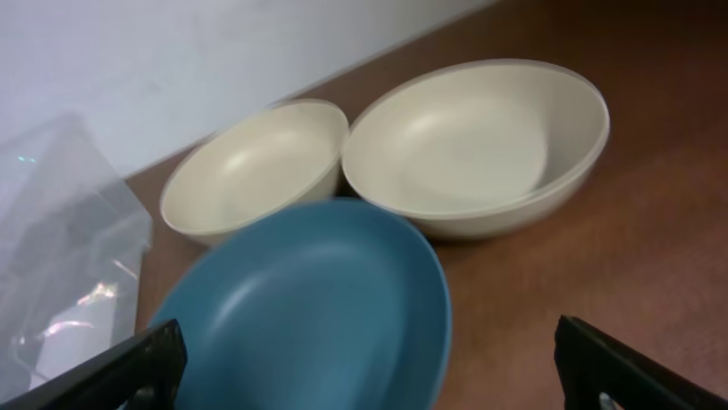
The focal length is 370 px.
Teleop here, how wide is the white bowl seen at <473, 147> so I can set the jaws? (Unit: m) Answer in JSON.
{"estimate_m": 0.193}

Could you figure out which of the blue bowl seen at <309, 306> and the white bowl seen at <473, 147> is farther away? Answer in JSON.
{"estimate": "white bowl"}

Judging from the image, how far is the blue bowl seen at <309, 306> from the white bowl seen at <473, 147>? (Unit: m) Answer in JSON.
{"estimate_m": 0.209}

